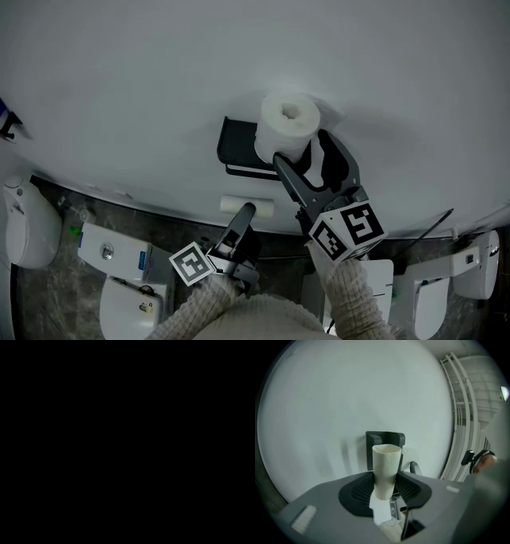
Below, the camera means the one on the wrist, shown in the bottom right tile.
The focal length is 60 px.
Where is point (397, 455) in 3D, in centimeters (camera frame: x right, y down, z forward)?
(1.9, 1.7, 7.5)

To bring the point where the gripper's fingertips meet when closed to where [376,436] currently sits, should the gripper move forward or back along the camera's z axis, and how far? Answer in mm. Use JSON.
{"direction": "forward", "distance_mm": 45}

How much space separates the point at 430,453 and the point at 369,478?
20.07 inches

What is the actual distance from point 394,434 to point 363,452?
0.432 feet

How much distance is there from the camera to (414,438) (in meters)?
0.30

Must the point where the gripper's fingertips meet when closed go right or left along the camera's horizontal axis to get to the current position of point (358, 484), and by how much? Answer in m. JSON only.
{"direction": "left", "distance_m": 0.034}

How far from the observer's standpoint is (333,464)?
0.600 feet

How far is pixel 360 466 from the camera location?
0.729 feet

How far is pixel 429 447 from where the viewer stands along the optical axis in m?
0.38

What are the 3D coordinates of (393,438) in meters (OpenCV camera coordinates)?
(0.033, -0.011, 0.189)

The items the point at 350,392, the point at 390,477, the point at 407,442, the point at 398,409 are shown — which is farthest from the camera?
the point at 407,442

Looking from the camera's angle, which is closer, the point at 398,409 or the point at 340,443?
the point at 340,443

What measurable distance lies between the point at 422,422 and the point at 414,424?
6.5 cm

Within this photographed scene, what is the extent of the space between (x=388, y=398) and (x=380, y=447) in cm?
21.5

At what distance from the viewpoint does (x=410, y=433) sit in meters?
0.28

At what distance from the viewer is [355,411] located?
0.18 m

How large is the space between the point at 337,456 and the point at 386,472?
0.661ft

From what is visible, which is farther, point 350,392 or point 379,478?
point 350,392

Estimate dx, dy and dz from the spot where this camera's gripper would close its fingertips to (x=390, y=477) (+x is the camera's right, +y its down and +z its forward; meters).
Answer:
(0.002, -0.002, -0.030)

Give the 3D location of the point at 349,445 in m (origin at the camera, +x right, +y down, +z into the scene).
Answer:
(-0.118, 0.012, 0.195)

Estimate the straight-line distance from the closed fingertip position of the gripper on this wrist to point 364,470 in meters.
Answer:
0.16

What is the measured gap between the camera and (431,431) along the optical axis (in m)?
0.35

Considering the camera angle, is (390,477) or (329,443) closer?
(390,477)

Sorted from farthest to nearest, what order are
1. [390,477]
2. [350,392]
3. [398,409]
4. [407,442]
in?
1. [407,442]
2. [398,409]
3. [350,392]
4. [390,477]

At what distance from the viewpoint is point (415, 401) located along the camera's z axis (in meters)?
0.25

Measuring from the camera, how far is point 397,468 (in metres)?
0.08

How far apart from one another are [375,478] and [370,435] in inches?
4.69
